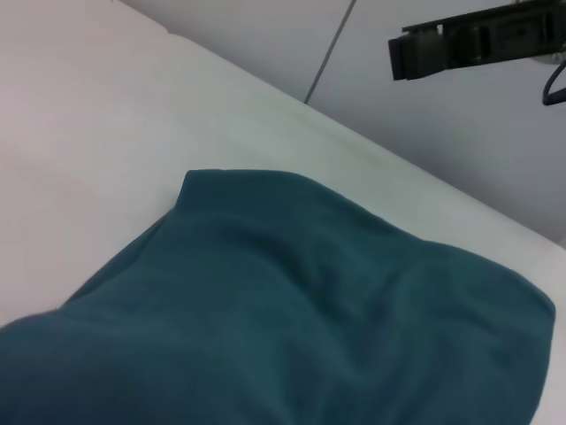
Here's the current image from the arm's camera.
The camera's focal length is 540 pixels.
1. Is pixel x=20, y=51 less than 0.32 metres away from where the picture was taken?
no
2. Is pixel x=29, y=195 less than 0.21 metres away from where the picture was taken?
no
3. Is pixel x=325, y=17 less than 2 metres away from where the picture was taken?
yes
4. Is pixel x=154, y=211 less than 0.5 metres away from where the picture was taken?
yes
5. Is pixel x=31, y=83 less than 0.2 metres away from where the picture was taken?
no
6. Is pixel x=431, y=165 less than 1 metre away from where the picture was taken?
yes
